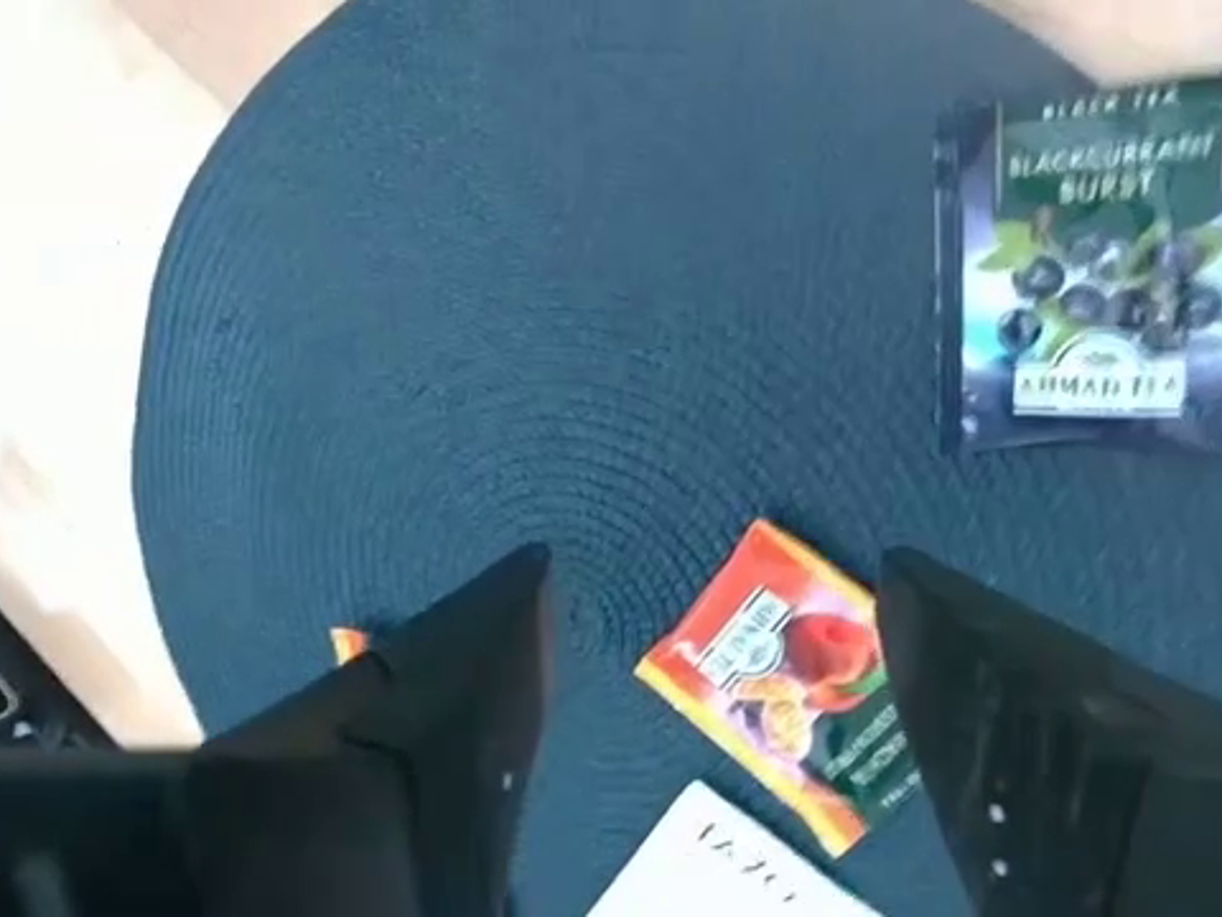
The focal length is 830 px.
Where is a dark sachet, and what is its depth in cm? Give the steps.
Position in the image: (1116, 189)
Edges: (1120, 444), (1126, 88)
Size in pixels = sqrt((1126 - 1120)^2 + (444 - 88)^2) = 356 px
True size: about 7.3 cm
Depth = focal length * true size / size in pixels = 830 * 7.3 / 356 = 17.0 cm
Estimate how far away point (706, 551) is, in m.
0.228
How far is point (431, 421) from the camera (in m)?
0.254
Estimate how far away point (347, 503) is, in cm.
27.6
